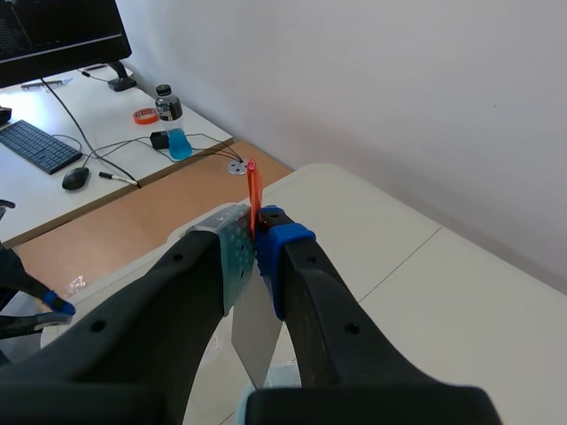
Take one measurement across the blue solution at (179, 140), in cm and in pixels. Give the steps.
Actual size ≈ 9.4 cm
Endpoints: (179, 128), (181, 159)
Apparent size = √((181 − 179)² + (159 − 128)²) = 31 px
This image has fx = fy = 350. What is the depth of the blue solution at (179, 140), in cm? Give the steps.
Depth = focal length × actual size ÷ apparent size = 350 × 9.4 ÷ 31 = 106.1 cm
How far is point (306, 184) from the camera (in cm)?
64.3
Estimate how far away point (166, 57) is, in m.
1.300
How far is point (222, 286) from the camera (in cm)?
10.7
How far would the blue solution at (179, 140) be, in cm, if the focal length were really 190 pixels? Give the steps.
Depth = focal length × actual size ÷ apparent size = 190 × 9.4 ÷ 31 = 57.6 cm
